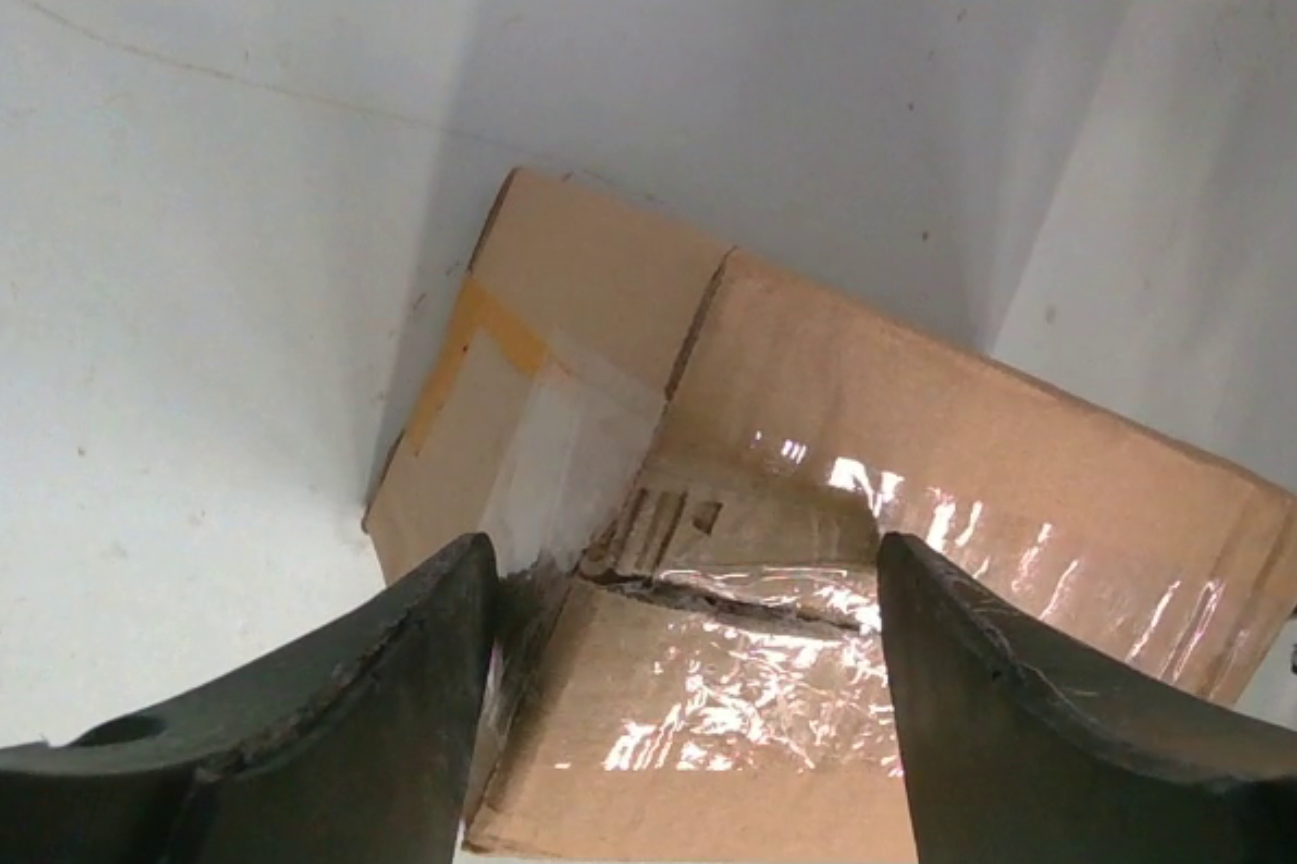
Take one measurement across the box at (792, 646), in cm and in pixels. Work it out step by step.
Actual size ≈ 9.2 cm
Edge pixels: (700, 858), (927, 338)
Apparent size = √((927 − 700)² + (858 − 338)²) = 567 px
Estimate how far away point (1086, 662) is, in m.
0.09
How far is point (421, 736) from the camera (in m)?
0.11
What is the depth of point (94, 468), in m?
0.21
